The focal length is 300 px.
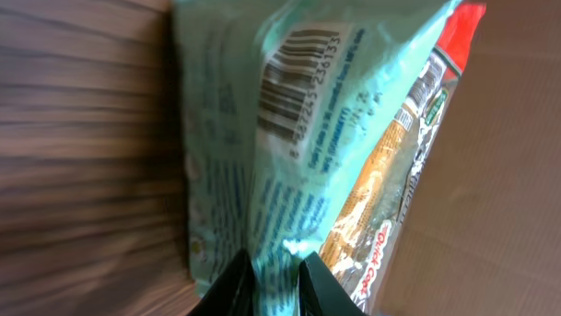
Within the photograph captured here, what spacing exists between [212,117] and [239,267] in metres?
0.050

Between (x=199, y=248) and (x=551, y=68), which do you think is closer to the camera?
(x=199, y=248)

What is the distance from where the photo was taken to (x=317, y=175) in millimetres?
79

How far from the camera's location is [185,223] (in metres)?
0.134

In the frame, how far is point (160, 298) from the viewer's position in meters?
0.133

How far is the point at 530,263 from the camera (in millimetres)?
492

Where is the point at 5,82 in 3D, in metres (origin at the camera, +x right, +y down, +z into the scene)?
(-0.068, -0.019, 0.072)

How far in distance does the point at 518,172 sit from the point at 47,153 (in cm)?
61.3

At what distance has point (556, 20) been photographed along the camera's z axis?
44.6cm

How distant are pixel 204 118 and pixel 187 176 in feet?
0.104

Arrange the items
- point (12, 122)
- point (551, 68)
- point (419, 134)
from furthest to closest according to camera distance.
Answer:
point (551, 68), point (419, 134), point (12, 122)

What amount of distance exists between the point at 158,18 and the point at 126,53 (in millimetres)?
17

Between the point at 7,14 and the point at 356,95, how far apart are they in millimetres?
86

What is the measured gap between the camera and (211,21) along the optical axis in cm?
9.5

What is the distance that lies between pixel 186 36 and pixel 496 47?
0.573m

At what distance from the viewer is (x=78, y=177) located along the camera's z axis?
0.092m

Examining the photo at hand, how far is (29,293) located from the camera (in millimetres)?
89

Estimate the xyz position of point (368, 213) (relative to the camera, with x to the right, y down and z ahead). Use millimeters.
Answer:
(54, 34, 184)

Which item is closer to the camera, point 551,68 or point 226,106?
point 226,106

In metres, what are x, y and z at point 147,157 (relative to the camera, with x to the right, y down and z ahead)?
(-0.049, 0.000, 0.110)

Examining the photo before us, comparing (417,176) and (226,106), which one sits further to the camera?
(417,176)

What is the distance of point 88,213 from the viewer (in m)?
0.097

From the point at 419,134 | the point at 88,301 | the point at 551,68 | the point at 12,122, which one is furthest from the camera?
the point at 551,68
